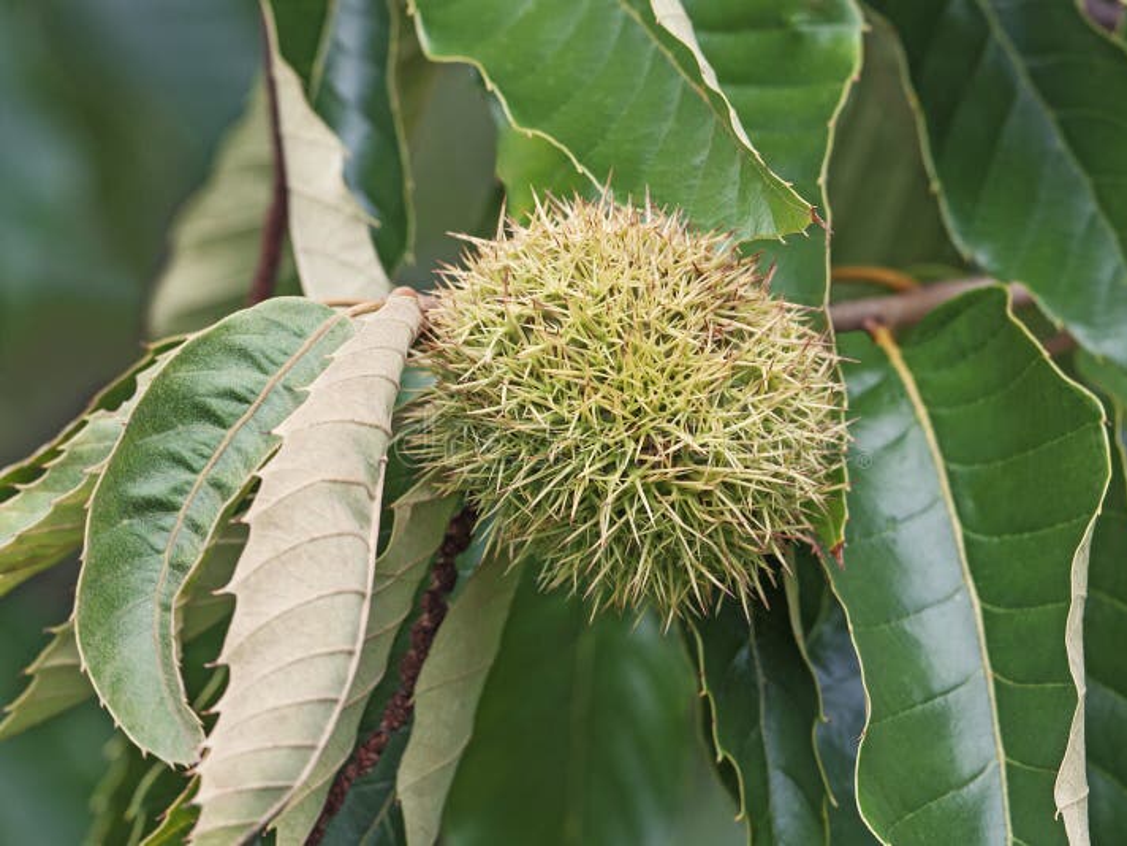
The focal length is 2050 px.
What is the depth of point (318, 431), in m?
0.306
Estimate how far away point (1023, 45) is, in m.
0.463
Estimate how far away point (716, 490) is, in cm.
31.7
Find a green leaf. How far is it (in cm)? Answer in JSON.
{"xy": [184, 501], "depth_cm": 31.6}
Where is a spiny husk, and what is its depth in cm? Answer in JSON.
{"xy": [629, 406], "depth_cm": 31.8}
